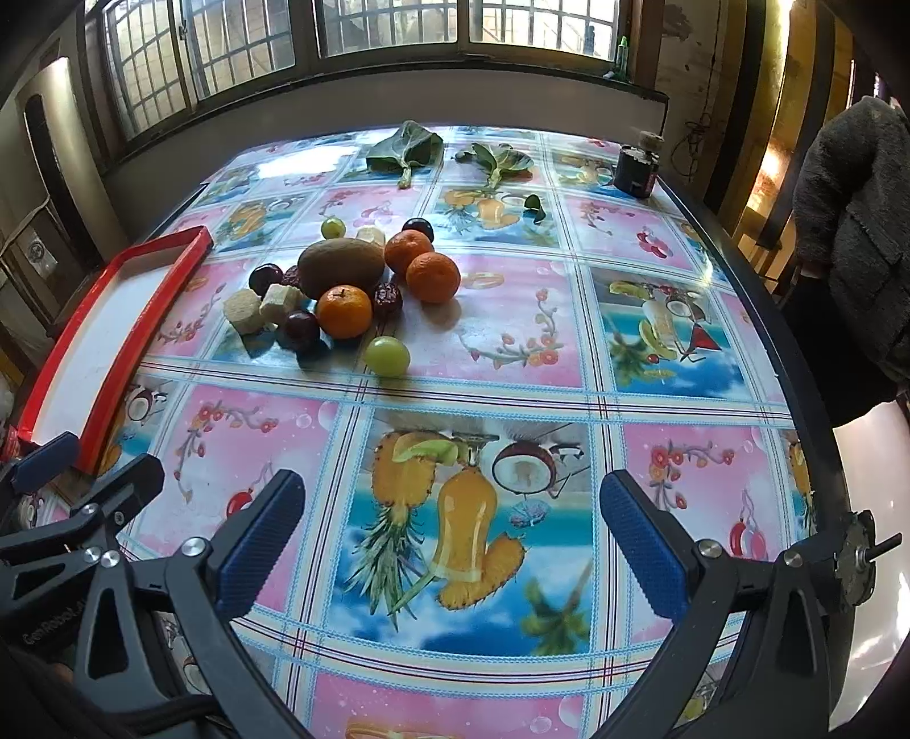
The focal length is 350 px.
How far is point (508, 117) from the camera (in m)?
1.003
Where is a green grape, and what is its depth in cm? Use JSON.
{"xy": [387, 355], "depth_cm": 19.8}
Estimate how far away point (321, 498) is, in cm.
16.5
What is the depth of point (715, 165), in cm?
89.3
